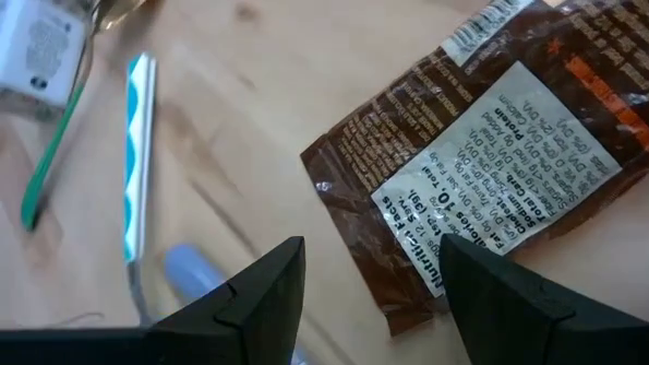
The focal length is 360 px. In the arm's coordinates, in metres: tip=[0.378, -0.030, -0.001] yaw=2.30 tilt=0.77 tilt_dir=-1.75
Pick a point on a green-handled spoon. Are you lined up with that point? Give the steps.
Green-handled spoon: pixel (33, 195)
Where the gripper would land, going straight down: (393, 256)
Error right in the picture ≈ -0.249 m
Error up in the picture ≈ 0.043 m
Picture right, in the arm's axes = (cos(yaw), sin(yaw)) = (cos(2.30), sin(2.30)) = (-0.666, 0.746)
Picture up, in the arm's axes = (-sin(yaw), cos(yaw)) = (-0.746, -0.666)
Move = error right · picture right + error up · picture up = -0.249 · (-0.666, 0.746) + 0.043 · (-0.746, -0.666) = (0.134, -0.214) m
New position = tip + move = (0.378, -0.030) + (0.134, -0.214) = (0.512, -0.244) m
Distance to move = √(0.134² + (-0.214)²) = 0.252 m
Lined up (within 0.02 m)? 0.252 ≥ 0.02, so no
